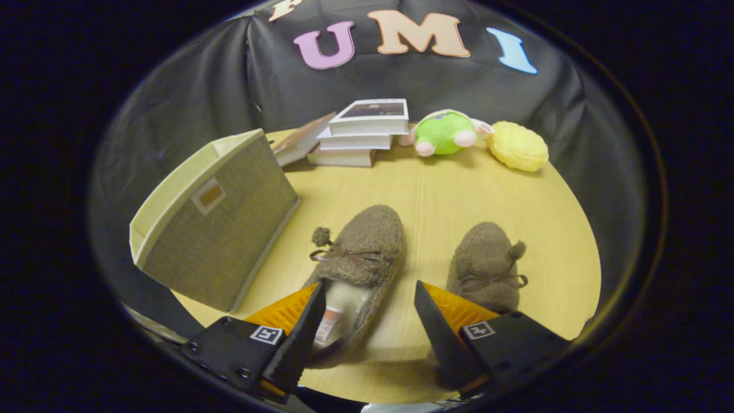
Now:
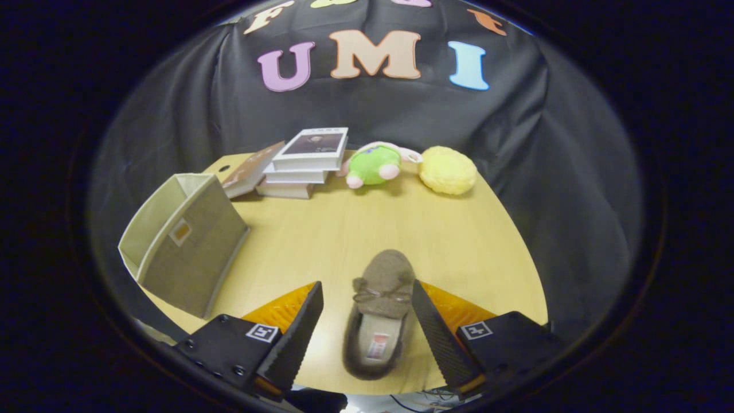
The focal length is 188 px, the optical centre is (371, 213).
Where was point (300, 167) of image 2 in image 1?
[361, 131]
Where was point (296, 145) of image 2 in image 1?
[353, 112]
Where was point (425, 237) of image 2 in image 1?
[508, 213]
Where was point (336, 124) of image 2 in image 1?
[391, 97]
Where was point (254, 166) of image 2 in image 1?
[304, 134]
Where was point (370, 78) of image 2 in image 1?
[419, 55]
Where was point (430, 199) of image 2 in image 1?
[503, 174]
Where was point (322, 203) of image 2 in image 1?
[387, 172]
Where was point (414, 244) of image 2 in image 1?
[498, 220]
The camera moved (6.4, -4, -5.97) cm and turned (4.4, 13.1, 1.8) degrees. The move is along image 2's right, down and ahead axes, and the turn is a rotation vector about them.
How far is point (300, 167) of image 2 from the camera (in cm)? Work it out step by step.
In image 1: (361, 131)
Lens distortion: too large to triangulate
Depth by eye ~ 42.1 cm
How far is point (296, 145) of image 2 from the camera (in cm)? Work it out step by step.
In image 1: (353, 112)
Lens distortion: too large to triangulate
Depth by eye ~ 47.0 cm
